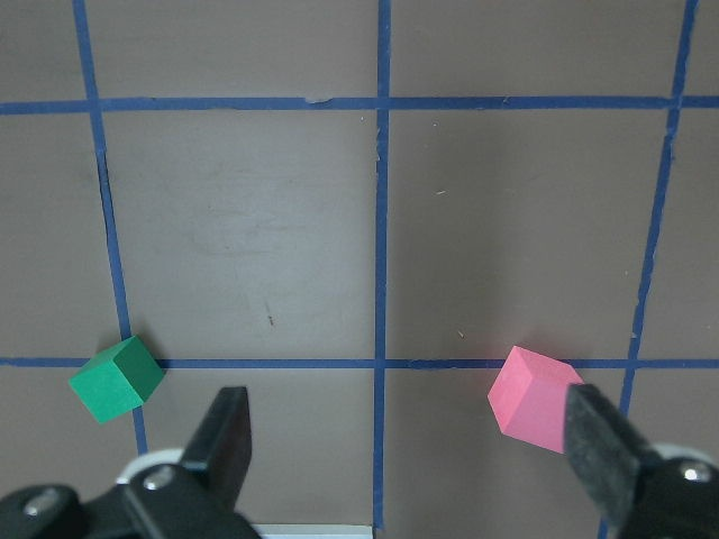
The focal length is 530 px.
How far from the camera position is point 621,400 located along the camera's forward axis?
0.51 metres

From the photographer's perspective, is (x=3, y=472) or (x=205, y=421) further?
(x=3, y=472)

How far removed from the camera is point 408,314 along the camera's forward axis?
484 mm

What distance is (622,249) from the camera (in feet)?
1.52

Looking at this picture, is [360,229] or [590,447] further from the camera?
[360,229]

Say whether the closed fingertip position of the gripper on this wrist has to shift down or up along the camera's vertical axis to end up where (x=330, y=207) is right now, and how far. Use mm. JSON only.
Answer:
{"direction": "up", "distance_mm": 91}

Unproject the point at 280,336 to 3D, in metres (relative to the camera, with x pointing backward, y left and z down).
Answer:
(-0.492, 0.083, 0.064)

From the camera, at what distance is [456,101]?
42.8cm

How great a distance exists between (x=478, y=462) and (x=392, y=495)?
9.5cm

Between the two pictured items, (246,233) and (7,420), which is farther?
(7,420)

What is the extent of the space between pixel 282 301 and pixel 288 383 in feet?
0.28

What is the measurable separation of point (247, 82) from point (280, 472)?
376 mm

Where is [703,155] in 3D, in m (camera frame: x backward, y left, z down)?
(-0.438, -0.280, -0.094)

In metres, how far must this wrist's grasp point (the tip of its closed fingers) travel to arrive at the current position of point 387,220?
0.31

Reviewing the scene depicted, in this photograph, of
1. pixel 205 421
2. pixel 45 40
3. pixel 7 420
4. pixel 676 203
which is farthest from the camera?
pixel 7 420

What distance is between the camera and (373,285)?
0.48m

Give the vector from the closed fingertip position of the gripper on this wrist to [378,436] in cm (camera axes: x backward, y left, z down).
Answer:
(-36.4, 0.2, 12.9)

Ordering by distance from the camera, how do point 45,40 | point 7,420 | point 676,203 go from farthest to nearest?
point 7,420, point 676,203, point 45,40

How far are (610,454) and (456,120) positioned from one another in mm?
356

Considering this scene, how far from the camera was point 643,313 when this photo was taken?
48.2 cm

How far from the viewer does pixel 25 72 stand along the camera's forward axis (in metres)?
0.42

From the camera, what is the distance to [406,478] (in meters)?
0.54

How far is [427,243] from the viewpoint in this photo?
18.24 inches

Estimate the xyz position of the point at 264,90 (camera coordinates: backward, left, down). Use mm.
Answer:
(-426, 85, -144)

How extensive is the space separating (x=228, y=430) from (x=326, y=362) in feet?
1.25

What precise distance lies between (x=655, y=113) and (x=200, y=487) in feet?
1.50

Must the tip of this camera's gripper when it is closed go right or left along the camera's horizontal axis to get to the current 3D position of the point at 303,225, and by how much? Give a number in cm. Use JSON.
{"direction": "left", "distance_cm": 6.8}
